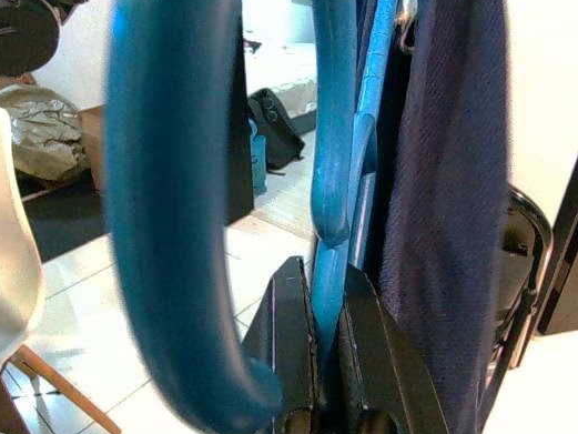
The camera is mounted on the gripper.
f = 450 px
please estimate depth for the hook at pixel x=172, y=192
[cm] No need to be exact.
around 6 cm
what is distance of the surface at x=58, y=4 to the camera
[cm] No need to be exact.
around 33 cm
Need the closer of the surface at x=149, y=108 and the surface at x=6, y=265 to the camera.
the surface at x=149, y=108
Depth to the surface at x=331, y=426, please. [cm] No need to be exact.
around 7 cm
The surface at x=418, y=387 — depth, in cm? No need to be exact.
around 7 cm
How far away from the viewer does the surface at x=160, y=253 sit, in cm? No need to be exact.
around 6 cm
